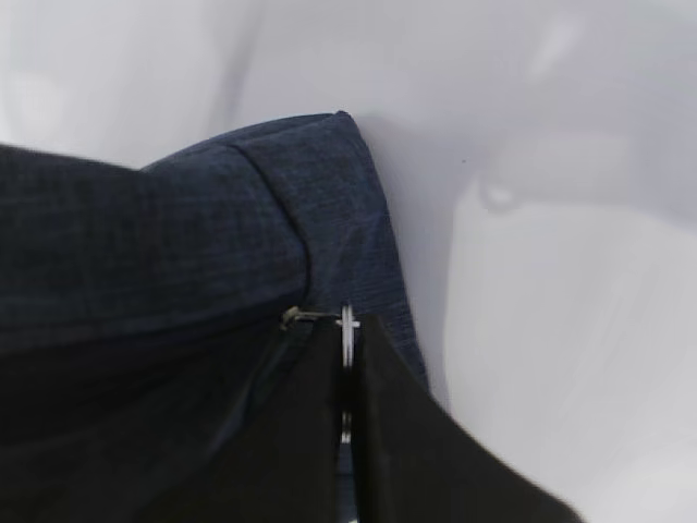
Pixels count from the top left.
Between point <398, 365> and point <663, 126>, which is further from where the shot was taken? Tell me briefly. -> Probably point <663, 126>.
does point <280, 394> exceed 5 cm in distance from the camera
Return a boolean. -> True
Give me the range from the camera to point <525, 52>. Use centimeters. Answer in a sentence. -> The depth is 17 cm.
Estimate how far point <280, 394> lies from point <499, 219> in the physical scene. Use centimeters. Tell me briefly. -> Around 11 cm.
Camera distance of point <499, 219> (centimeters)? Tell me briefly. -> 18 cm.
Estimate depth: point <313, 73>. Use centimeters. Tell me briefly. -> Maybe 22 cm.
